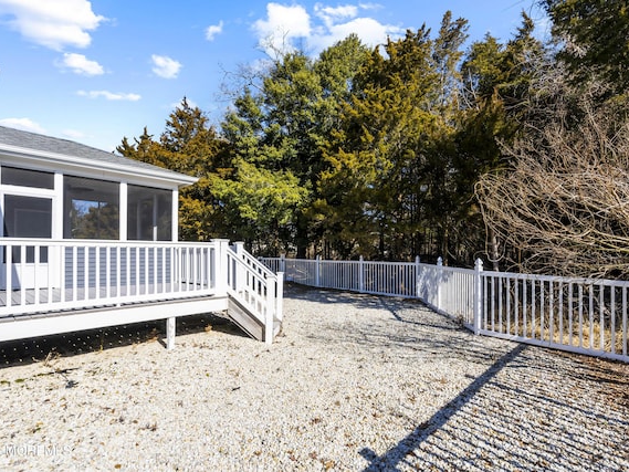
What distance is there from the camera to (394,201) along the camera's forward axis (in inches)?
434

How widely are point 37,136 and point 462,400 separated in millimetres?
9659

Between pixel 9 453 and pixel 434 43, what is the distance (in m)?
21.5

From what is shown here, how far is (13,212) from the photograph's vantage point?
6395 millimetres

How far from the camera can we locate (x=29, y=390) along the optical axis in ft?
13.3

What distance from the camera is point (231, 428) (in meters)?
3.19

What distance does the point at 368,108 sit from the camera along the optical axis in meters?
11.9

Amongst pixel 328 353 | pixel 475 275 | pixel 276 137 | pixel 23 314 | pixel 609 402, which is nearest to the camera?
pixel 609 402

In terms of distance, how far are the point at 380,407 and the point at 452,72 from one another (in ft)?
56.5

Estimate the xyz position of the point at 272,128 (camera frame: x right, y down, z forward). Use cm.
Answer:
(-203, -518, 1732)

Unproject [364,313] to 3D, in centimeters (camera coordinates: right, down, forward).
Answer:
(122, 189, 876)

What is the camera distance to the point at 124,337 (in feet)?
20.9

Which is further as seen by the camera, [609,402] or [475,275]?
[475,275]

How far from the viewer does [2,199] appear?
5.93 meters

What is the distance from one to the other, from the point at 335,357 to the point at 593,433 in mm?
2999

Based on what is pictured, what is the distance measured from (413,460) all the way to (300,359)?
263 centimetres

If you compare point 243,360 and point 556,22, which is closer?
point 243,360

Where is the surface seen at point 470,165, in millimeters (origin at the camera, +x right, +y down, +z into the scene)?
(4304, -1954, 9899)

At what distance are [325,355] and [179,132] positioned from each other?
1972 cm

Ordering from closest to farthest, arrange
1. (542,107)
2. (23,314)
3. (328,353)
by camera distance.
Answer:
(23,314), (328,353), (542,107)

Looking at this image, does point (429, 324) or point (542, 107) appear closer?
point (429, 324)

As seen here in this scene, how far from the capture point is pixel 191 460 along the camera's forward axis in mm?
2720

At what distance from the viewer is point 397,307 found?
940 centimetres
